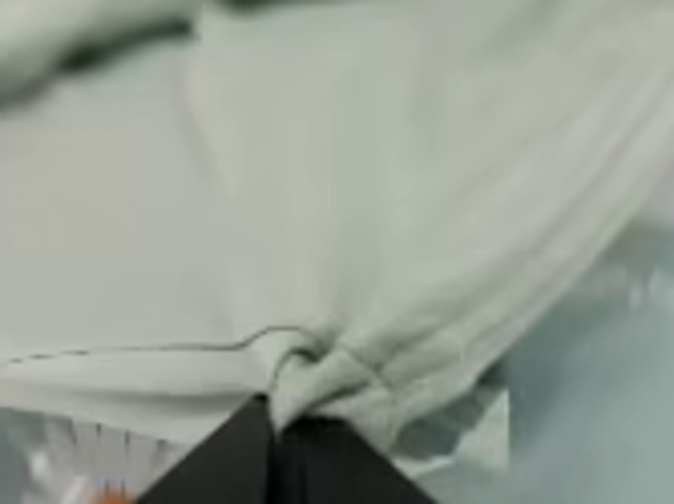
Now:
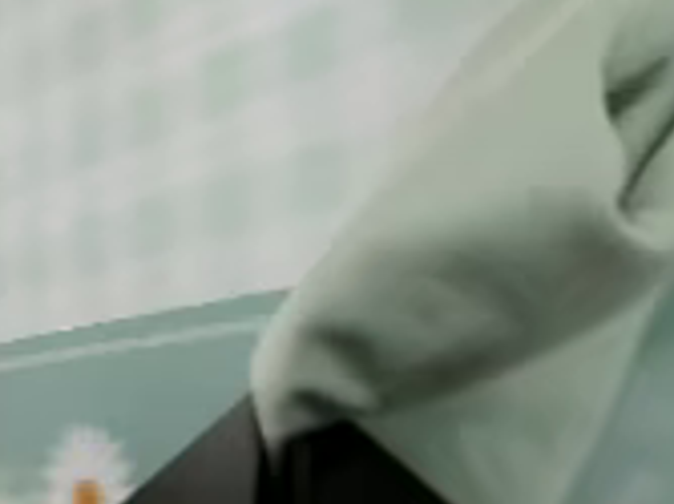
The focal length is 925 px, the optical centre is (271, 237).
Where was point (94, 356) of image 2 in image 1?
out of view
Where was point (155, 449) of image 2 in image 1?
out of view
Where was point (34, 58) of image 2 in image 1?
out of view
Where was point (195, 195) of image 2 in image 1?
out of view
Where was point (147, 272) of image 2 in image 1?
out of view
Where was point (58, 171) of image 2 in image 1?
out of view
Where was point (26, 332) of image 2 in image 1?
out of view
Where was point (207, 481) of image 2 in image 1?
on the gripper
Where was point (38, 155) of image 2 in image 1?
out of view
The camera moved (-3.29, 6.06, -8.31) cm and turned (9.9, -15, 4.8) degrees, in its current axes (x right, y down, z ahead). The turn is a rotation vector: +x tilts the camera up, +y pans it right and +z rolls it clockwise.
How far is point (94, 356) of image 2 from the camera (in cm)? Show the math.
Same point in image 1: out of view, so can't triangulate
Estimated depth ≈ 68.7 cm
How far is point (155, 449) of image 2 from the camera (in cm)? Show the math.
Same point in image 1: out of view, so can't triangulate
Estimated depth ≈ 63.2 cm
